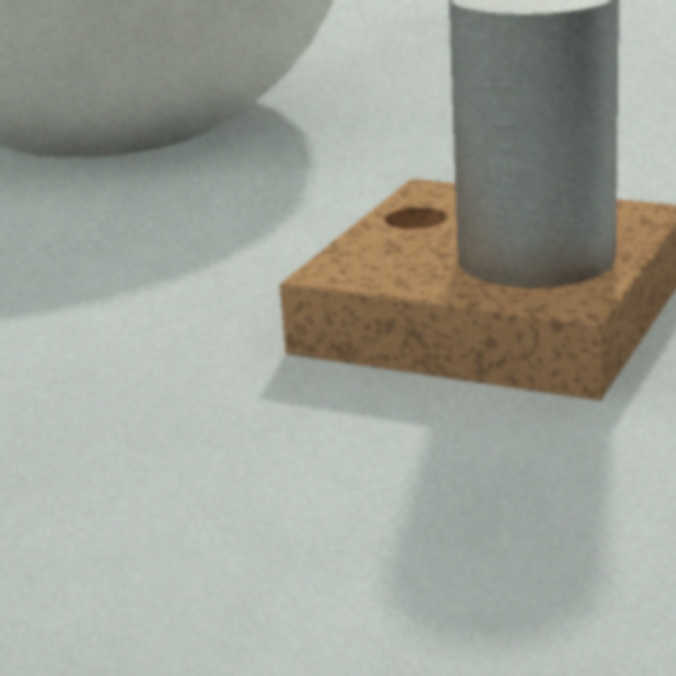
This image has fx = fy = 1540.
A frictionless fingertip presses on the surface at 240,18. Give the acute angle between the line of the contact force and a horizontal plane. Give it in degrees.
approx. 22 degrees
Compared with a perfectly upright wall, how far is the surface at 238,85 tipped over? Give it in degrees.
approx. 41 degrees
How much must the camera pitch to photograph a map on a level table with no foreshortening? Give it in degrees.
approx. 65 degrees
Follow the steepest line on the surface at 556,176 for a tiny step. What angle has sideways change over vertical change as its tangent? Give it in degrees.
approx. 0 degrees
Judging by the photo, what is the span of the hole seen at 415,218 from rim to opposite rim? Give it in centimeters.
approx. 1.6 cm
